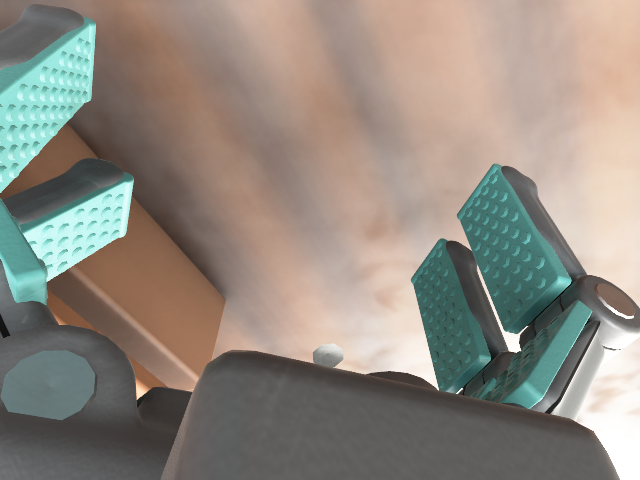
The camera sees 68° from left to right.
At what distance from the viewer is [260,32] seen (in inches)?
5.38

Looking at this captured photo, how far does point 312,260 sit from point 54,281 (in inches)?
3.71

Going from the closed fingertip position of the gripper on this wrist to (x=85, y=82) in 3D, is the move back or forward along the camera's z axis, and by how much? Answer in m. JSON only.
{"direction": "back", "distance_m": 0.023}

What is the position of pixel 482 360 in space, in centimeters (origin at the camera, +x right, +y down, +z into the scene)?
(4.1, 3.0, 11.9)

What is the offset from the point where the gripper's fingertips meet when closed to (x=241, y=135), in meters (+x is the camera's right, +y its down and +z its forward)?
(-0.017, -0.018, 0.024)

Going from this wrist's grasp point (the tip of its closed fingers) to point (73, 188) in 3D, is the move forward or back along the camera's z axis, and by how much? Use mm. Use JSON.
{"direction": "back", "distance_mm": 26}

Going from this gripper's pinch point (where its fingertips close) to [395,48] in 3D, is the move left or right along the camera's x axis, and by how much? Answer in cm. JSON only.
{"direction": "right", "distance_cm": 3.2}

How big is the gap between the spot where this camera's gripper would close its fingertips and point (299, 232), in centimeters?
5.4

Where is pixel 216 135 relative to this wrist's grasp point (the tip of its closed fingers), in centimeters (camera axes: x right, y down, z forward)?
(-2.5, -1.8, 2.5)

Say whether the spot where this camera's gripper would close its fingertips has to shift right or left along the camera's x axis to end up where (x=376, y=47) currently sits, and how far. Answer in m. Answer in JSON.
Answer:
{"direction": "right", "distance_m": 0.027}

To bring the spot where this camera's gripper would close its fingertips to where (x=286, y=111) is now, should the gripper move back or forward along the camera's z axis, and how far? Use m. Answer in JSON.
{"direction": "forward", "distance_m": 0.018}

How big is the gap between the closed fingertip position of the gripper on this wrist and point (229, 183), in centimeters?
4.4

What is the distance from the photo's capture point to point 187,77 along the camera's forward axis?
146 millimetres

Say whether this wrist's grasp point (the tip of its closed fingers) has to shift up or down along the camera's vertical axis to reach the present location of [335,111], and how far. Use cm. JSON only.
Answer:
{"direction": "up", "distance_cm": 2.4}

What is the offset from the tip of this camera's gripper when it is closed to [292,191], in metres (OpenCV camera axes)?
(0.000, -0.001, 0.039)

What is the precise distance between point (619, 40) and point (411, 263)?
10.2cm

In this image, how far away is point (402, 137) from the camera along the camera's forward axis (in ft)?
0.517

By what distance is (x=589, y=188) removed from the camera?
0.169 m

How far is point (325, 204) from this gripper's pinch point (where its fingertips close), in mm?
44

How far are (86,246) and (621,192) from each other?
17.6cm
